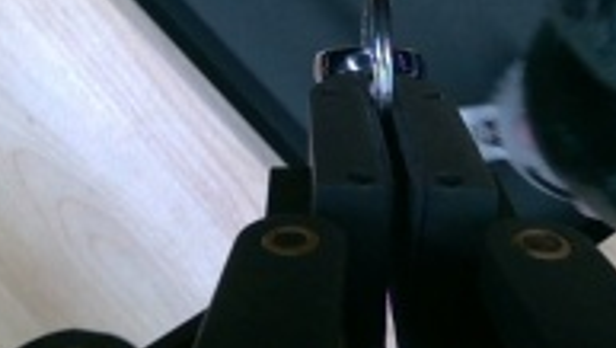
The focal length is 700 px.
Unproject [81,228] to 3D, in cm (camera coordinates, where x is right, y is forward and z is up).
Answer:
(-9.9, 31.0, -2.3)

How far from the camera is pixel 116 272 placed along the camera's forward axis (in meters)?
0.31

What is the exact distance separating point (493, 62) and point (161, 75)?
139 millimetres

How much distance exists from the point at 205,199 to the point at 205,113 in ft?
0.12

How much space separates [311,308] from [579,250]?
29 millimetres

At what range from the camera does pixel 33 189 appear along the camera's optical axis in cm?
31.0

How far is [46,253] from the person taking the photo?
0.31 metres

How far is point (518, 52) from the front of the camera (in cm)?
27.7

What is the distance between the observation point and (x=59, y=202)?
12.18 inches

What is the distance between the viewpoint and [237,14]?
28.8cm

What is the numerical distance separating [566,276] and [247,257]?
0.103ft

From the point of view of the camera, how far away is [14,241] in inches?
12.37

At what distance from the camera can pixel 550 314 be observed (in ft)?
0.21

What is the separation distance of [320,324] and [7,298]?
0.959 feet

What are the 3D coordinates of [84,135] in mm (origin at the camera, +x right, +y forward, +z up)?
(-97, 304, 17)

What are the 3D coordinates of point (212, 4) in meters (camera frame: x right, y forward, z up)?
(-0.040, 0.289, 0.072)

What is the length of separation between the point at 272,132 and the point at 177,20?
0.06 metres

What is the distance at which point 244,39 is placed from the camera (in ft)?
0.95
